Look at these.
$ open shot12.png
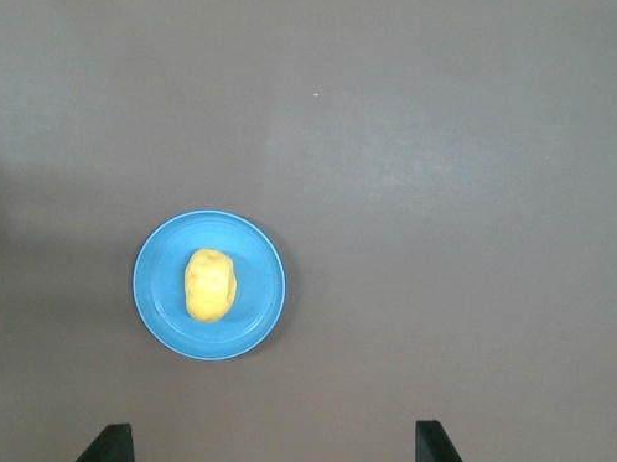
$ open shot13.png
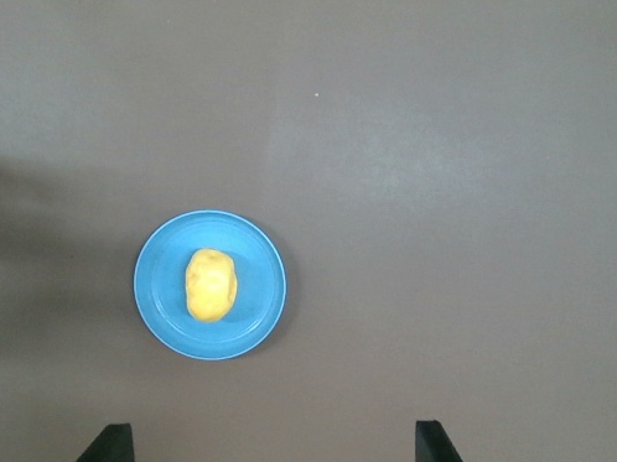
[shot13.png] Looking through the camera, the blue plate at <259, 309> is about 642 millimeters away.
